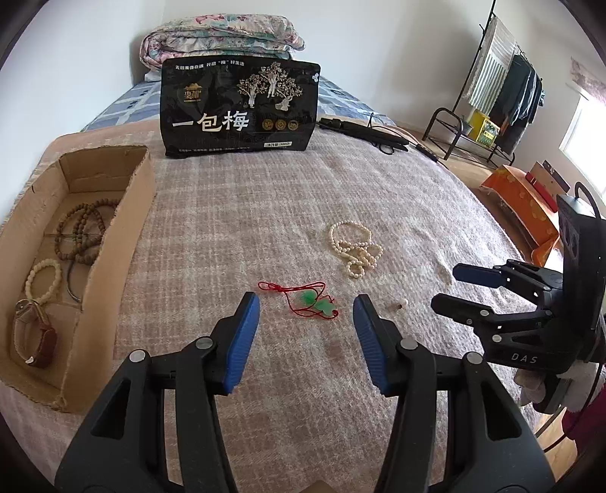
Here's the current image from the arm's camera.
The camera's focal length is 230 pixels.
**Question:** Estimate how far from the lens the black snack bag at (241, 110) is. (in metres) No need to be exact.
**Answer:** 0.29 metres.

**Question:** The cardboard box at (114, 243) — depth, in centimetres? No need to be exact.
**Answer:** 13 centimetres.

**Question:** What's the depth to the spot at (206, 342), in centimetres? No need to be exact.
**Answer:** 7 centimetres.

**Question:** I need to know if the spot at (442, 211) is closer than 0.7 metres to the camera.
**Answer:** Yes.

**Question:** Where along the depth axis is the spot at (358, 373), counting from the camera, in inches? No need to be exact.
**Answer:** 6 inches.

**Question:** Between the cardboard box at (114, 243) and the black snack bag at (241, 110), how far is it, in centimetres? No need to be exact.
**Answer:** 25 centimetres.

